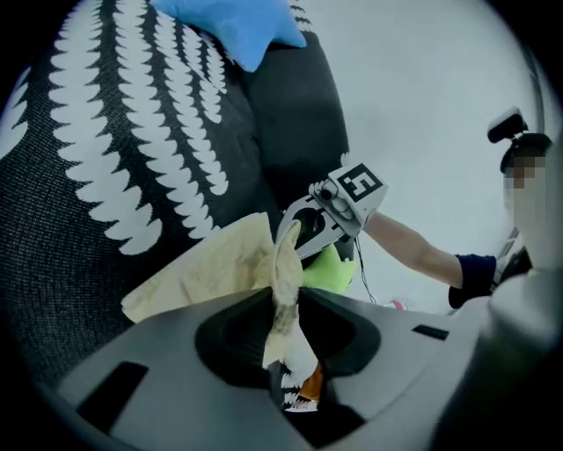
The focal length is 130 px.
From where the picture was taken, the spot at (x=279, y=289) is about 96 mm away.
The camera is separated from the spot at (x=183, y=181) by 117 mm.
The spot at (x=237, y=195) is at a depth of 222 mm.
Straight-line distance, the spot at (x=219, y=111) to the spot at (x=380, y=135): 501 mm.
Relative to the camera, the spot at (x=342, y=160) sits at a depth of 375 mm.
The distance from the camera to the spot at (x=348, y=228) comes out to 188 mm.
